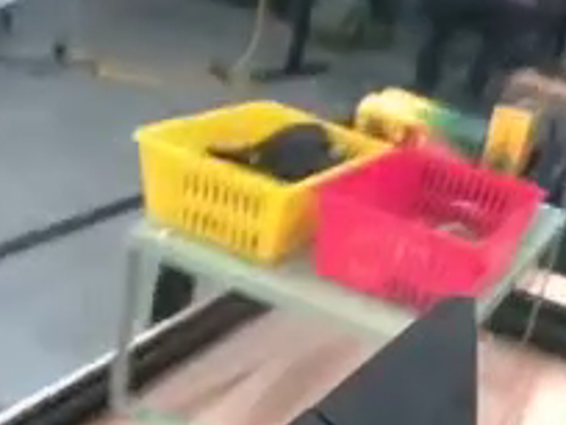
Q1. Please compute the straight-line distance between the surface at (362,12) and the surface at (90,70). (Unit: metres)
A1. 1.4 m

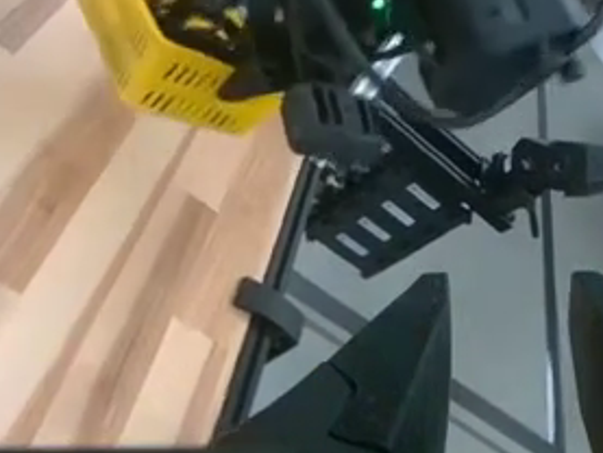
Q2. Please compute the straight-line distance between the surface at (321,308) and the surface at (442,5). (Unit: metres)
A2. 1.6 m

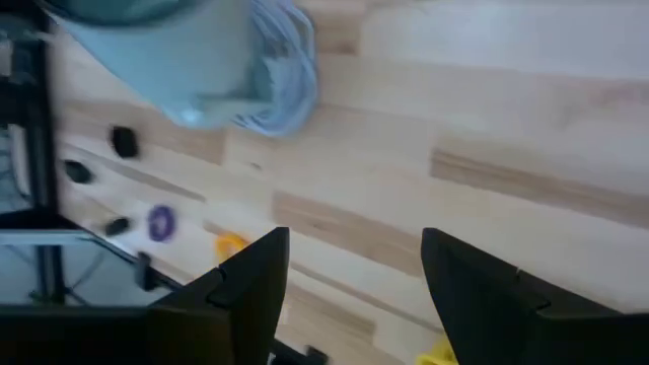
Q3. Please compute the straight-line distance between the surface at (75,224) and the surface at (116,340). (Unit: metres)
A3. 0.7 m

